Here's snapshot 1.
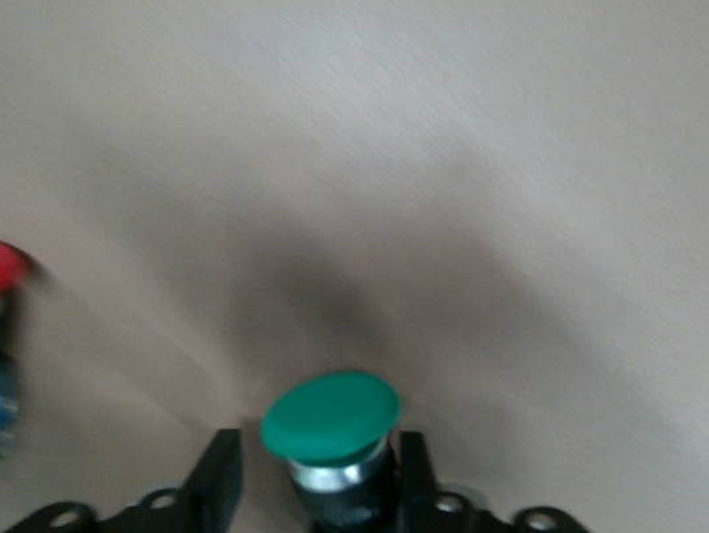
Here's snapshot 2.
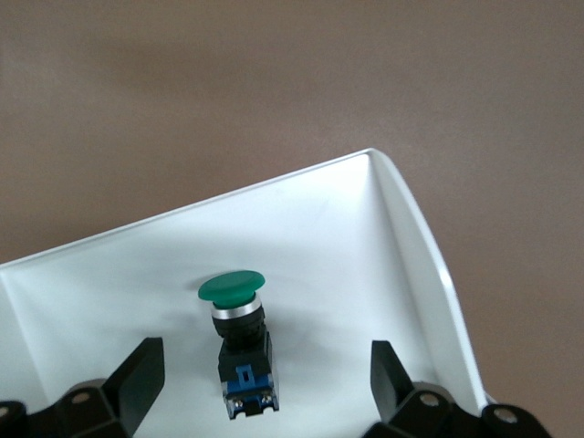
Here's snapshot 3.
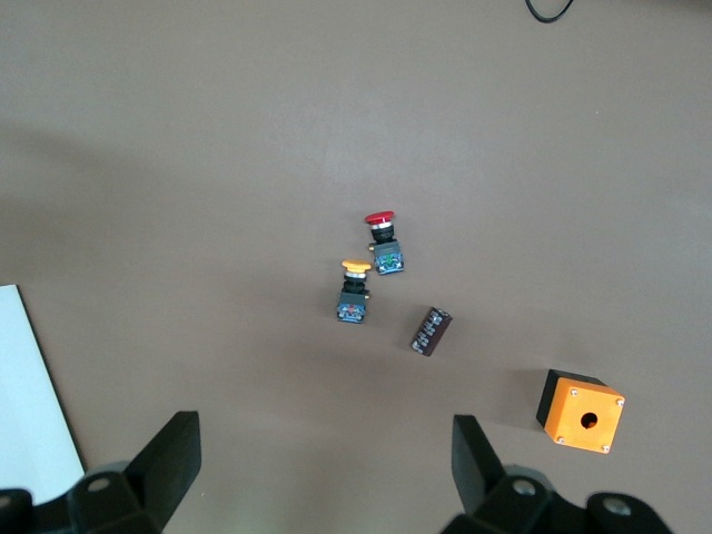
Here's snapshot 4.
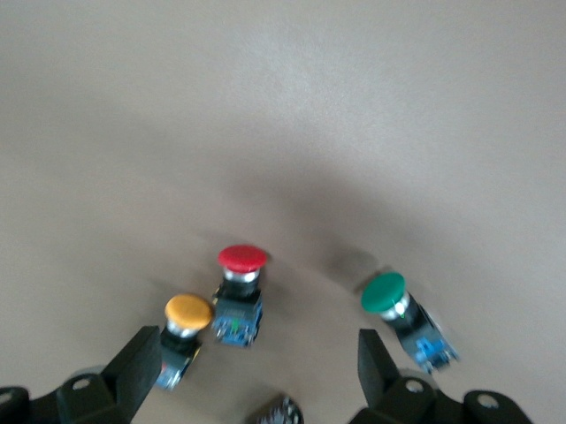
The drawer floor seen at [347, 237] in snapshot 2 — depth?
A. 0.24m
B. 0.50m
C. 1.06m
A
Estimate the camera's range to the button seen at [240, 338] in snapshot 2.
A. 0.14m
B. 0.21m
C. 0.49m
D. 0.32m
B
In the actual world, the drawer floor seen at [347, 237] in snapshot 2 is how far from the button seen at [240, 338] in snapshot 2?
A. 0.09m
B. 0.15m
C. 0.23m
A
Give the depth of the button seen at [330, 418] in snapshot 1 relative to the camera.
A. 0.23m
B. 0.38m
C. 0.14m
C
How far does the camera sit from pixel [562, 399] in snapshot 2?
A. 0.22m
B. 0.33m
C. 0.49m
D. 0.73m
B
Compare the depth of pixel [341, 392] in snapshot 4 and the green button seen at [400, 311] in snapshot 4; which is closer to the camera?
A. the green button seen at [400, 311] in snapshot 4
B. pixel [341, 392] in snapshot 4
A
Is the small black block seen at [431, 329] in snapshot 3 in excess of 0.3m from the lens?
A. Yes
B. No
A
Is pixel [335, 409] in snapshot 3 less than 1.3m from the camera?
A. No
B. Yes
B
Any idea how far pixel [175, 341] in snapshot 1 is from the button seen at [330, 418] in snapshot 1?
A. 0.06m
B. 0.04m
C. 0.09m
A
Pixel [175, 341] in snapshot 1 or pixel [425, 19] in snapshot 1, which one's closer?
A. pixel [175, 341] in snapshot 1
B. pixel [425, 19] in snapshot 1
B
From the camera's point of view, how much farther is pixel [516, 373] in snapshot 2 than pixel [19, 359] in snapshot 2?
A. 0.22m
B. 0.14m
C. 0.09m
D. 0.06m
C
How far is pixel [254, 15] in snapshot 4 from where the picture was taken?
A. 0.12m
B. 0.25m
B
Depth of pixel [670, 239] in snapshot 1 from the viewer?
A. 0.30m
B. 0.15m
B
